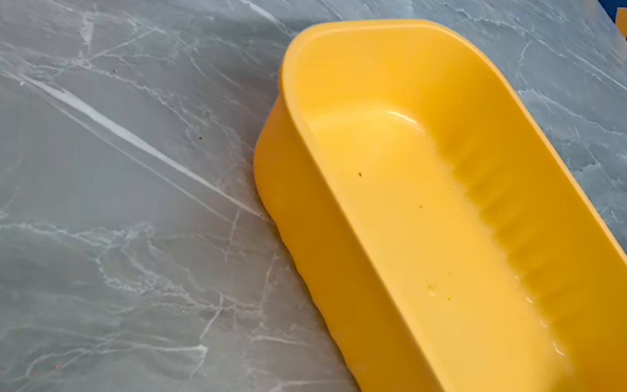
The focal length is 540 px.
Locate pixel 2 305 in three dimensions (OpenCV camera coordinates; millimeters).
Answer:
(-104, 34, 203)

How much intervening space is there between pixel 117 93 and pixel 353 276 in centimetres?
13.8

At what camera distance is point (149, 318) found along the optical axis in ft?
0.726

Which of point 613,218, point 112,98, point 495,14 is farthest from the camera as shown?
point 495,14

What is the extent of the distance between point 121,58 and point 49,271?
0.108m

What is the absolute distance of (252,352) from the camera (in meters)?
0.232

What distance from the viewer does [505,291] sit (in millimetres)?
315

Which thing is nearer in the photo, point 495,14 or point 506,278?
point 506,278

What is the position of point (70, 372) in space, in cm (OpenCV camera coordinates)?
(-8.1, 5.6, 20.2)

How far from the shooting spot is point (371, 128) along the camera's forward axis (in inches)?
12.98

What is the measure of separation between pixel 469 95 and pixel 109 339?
23.1 cm

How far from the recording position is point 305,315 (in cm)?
25.0

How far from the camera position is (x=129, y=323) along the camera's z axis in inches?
8.57

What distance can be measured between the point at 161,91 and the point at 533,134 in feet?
0.672

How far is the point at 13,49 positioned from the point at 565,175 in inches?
11.02

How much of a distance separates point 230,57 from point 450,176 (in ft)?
0.495

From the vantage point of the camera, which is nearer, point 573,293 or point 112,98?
point 112,98

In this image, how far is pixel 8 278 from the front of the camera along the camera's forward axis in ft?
0.683

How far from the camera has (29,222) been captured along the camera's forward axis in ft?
0.723

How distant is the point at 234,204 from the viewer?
26.3cm

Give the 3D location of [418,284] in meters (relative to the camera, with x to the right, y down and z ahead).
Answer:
(0.058, 0.044, 0.287)

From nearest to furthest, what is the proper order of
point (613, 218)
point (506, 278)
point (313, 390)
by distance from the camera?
point (313, 390) → point (506, 278) → point (613, 218)

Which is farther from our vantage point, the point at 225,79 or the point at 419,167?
the point at 419,167
